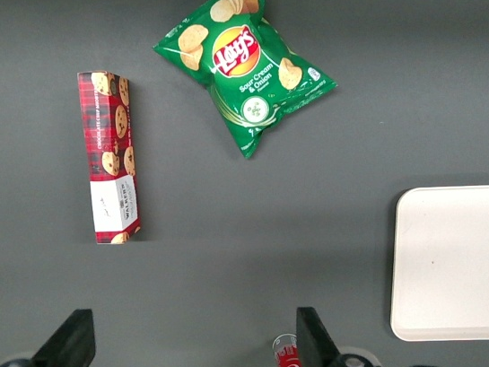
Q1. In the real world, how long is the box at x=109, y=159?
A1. In real life, the box at x=109, y=159 is about 23.2 centimeters long.

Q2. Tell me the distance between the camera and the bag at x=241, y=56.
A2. Measured from the camera, the bag at x=241, y=56 is 44.8 centimeters away.

